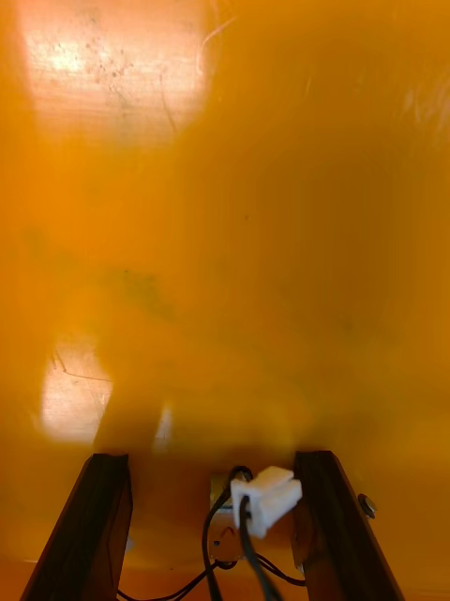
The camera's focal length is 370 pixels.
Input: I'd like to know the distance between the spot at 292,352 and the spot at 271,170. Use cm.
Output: Roughly 4.1 cm
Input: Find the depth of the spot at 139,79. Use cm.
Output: Roughly 6.4 cm
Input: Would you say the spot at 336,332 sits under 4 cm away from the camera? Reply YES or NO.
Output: NO
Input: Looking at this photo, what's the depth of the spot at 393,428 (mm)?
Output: Roughly 93 mm
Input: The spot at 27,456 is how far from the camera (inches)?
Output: Roughly 3.9 in
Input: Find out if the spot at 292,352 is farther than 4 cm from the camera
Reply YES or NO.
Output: YES
